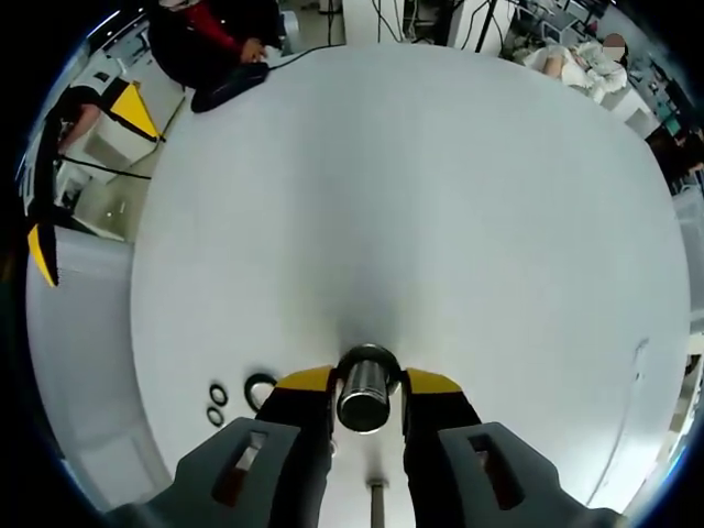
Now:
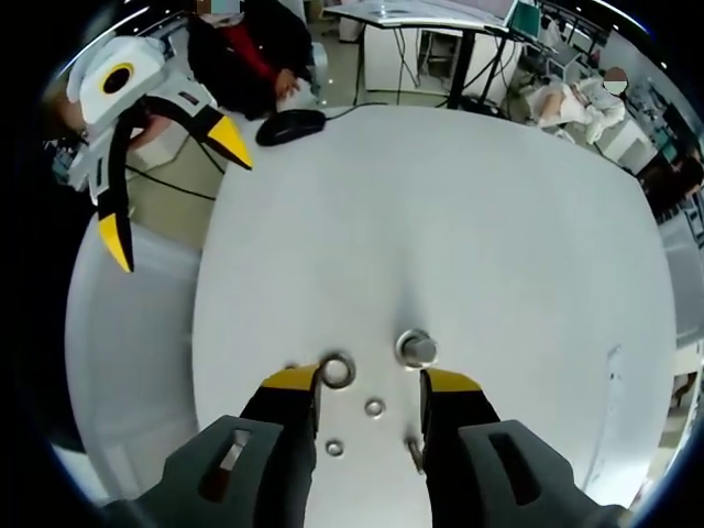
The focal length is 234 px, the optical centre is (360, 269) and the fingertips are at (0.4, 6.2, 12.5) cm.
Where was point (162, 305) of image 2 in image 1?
[103, 312]
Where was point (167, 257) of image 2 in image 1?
[102, 259]
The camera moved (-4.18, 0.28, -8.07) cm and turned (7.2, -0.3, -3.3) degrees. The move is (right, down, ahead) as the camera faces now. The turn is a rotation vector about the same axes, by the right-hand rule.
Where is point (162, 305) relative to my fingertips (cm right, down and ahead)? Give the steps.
In image 1: (103, 312)
Lens distortion: too large to triangulate
Depth ≈ 21.1 cm
Right of the camera ≈ -24.7 cm
Down from the camera ≈ 4.5 cm
From the fingertips = (right, down, depth) - fingertips = (-24.7, 4.5, 21.1) - (0.4, 6.2, 12.5) = (-25.1, -1.7, 8.6) cm
Would closing now pinch that exact spot? no
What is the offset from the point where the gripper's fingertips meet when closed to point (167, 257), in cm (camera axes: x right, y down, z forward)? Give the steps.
In image 1: (102, 259)
Lens distortion: too large to triangulate
Depth ≈ 21.6 cm
Right of the camera ≈ -23.8 cm
Down from the camera ≈ -1.4 cm
From the fingertips = (right, down, depth) - fingertips = (-23.8, -1.4, 21.6) - (0.4, 6.2, 12.5) = (-24.2, -7.6, 9.1) cm
Would closing now pinch that exact spot? no
